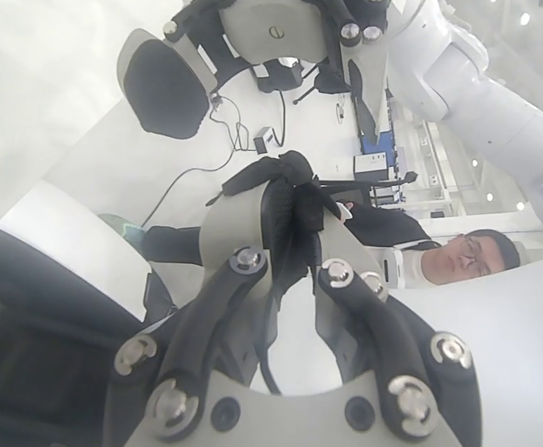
distance from camera to the surface at (373, 319)? Give it in millimeters. Roughly 78 mm from the viewpoint.
What depth would a depth sensor at the camera report for the surface at (272, 151)? Give it in millimeters. Approximately 2549 mm.
Next: the surface at (358, 406) or the surface at (189, 285), which is closer to the camera? It's the surface at (358, 406).
So how far away from us is the surface at (528, 0) in this picture? Give it in millimeters. The depth is 3964 mm.
